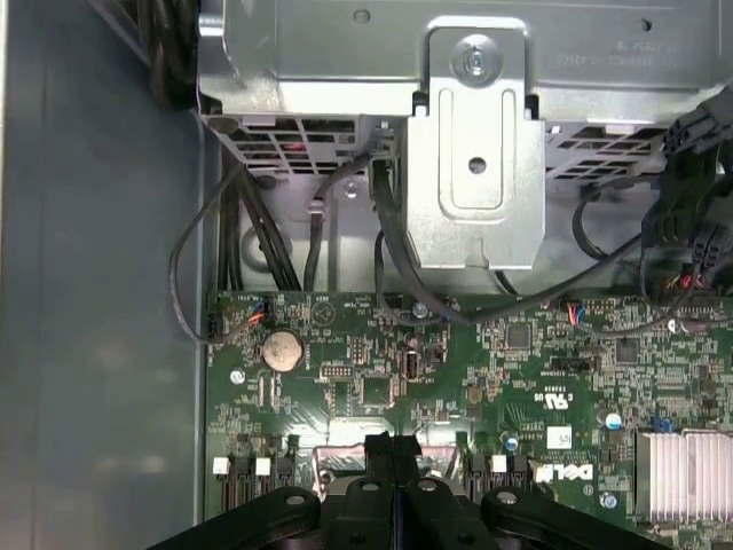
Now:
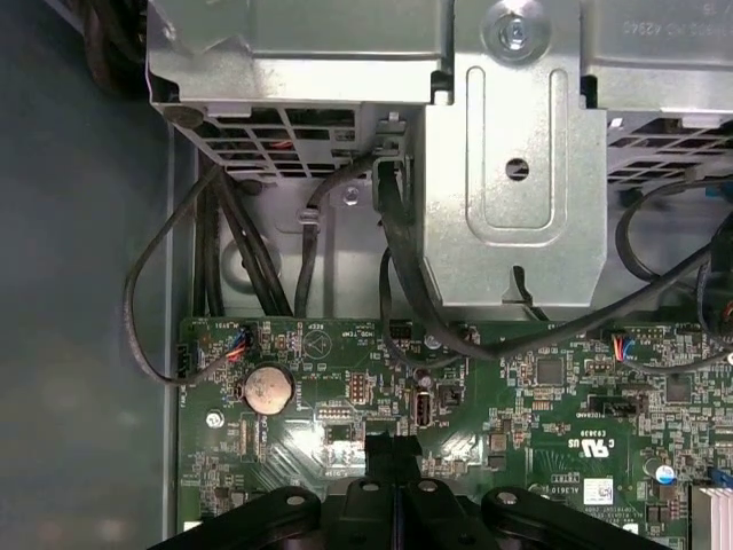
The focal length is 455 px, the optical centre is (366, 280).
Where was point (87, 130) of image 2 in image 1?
[147, 135]
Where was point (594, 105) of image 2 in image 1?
[537, 117]
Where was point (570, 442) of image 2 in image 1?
[536, 396]
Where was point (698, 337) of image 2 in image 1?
[642, 308]
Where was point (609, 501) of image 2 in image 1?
[568, 445]
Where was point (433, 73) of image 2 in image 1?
[414, 93]
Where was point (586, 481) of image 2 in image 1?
[549, 429]
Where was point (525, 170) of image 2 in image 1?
[483, 165]
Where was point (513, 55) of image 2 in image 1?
[474, 79]
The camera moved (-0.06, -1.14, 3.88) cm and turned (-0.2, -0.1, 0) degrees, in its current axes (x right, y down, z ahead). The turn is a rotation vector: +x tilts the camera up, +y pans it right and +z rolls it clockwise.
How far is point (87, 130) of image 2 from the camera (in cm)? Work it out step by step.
Match in image 1: (147, 135)
Lens distortion: small
Corrected for the turn = (147, 135) rotated by (0.2, 0.1, 0) degrees = (148, 133)
Parallax in x = 148 − 87 = 61 px
Pixels from centre = 148 − 366 = -218 px
Depth = (focal length × move right − pixels from centre × move ahead) / parallax = (455 × (-0.06) − (-218) × 3.88) / 61 = (-27.3 − (-845.84)) / 61 = 818.54 / 61 = 13.4 cm
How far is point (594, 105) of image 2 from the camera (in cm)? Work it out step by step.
Match in image 1: (537, 117)
Lens distortion: small
Corrected for the turn = (537, 117) rotated by (0.2, 0.1, 0) degrees = (538, 115)
Parallax in x = 538 − 594 = -56 px
Pixels from centre = 538 − 366 = 172 px
Depth = (focal length × move right − pixels from centre × move ahead) / parallax = (455 × (-0.06) − 172 × 3.88) / (-56) = (-27.3 − 667.36) / (-56) = -694.66 / (-56) = 12.4 cm
